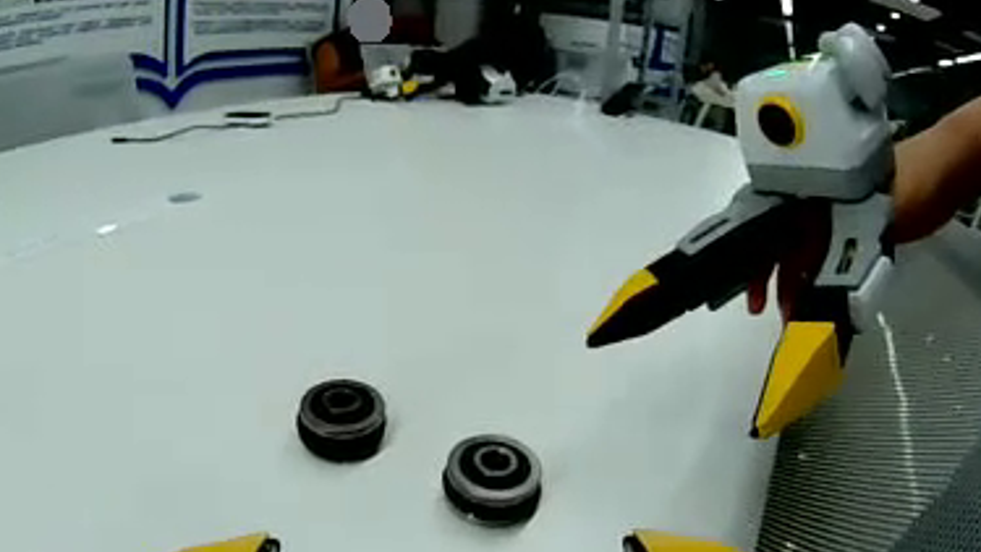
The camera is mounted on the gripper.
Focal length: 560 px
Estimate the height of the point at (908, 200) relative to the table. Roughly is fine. 15 centimeters
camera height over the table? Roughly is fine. 19 centimeters
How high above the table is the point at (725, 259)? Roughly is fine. 10 centimeters
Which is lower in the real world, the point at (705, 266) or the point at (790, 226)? the point at (705, 266)
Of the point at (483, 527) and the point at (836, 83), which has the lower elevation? the point at (483, 527)
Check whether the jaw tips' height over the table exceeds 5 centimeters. yep
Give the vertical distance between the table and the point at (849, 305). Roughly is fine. 12 centimeters
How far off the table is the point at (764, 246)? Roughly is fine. 11 centimeters
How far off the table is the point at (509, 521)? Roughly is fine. 0 centimeters
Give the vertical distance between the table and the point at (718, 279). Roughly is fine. 9 centimeters
